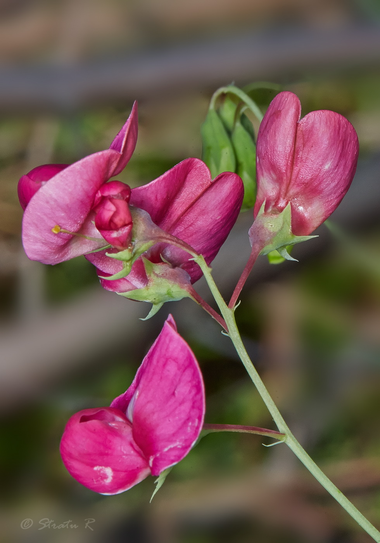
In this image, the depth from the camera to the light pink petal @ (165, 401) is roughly 8cm.
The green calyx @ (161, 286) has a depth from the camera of 9cm.
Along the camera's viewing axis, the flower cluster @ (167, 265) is 9cm out.
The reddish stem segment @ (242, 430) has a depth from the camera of 8cm.
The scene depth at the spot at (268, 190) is 9cm.
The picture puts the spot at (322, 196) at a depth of 9cm.
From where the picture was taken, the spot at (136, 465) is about 8cm away.
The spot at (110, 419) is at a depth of 9cm.
